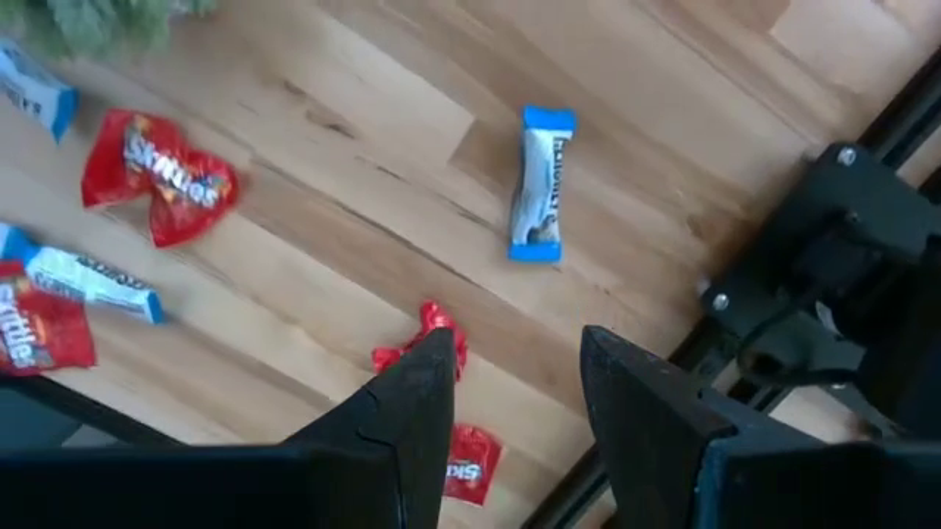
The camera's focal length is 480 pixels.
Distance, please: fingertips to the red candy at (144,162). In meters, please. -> 0.266 meters
